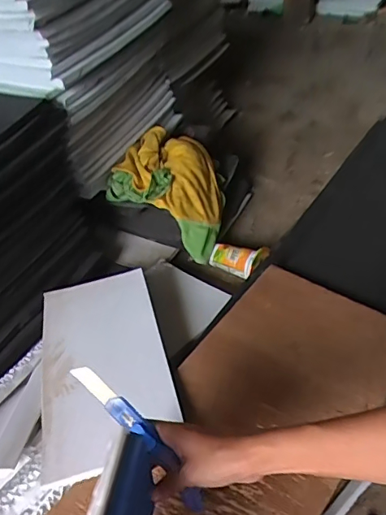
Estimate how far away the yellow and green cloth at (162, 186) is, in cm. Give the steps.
Opposite edges: (111, 169), (215, 242)
Actual size parallel to the image plane ≈ 23.1 cm
Size in the image = √((215 − 111)² + (242 − 169)²) = 127 px
Focal length ≈ 480 px
Depth = focal length × actual size ÷ size in the image = 480 × 23.1 ÷ 127 = 87.3 cm
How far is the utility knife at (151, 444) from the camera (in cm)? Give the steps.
Opposite edges: (82, 367), (203, 506)
Actual size parallel to the image plane ≈ 17.4 cm
Size in the image = √((203 − 82)² + (506 − 367)²) = 184 px
Depth = focal length × actual size ÷ size in the image = 480 × 17.4 ÷ 184 = 45.4 cm
